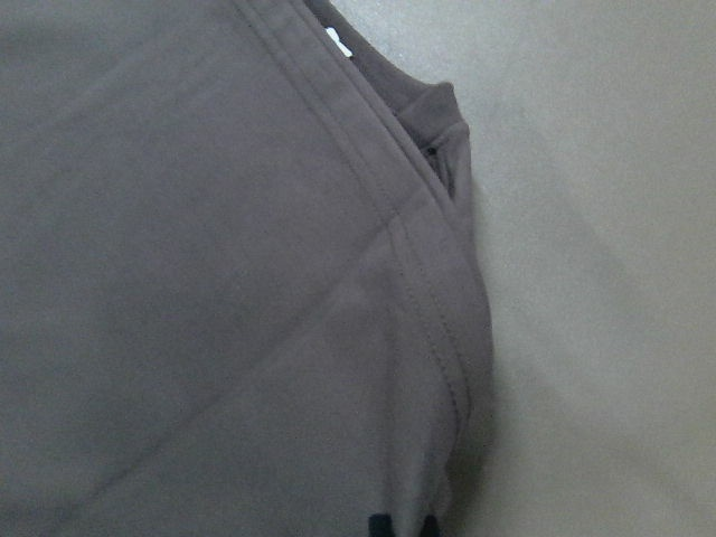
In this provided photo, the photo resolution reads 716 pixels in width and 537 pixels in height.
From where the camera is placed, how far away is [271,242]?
0.221 meters

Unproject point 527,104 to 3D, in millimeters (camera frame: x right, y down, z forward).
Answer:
(70, -68, 215)

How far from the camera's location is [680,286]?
0.191 metres

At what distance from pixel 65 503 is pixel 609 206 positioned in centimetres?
25.2

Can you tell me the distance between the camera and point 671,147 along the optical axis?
0.202 metres

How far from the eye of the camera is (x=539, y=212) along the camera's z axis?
0.675ft

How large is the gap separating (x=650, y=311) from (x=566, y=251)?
0.037 meters

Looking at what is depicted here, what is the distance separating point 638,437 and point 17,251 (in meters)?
0.275

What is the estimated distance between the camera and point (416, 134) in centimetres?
21.9

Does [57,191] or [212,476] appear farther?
[57,191]

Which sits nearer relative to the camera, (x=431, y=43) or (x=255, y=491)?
(x=255, y=491)

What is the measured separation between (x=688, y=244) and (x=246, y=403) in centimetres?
18.1

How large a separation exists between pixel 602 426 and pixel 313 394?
107mm

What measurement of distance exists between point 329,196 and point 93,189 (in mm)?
114

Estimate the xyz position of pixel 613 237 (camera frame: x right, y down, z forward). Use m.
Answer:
(0.098, -0.011, 0.199)

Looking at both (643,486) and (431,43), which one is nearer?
(643,486)

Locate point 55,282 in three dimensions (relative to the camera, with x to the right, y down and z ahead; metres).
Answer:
(-0.139, 0.007, 0.236)

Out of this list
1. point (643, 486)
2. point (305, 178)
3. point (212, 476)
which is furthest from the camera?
point (305, 178)

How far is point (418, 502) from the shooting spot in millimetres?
177

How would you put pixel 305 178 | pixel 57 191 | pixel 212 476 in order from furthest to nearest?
1. pixel 57 191
2. pixel 305 178
3. pixel 212 476

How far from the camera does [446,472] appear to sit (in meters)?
0.192

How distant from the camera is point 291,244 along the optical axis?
0.220 metres

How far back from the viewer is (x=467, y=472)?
19.1 centimetres
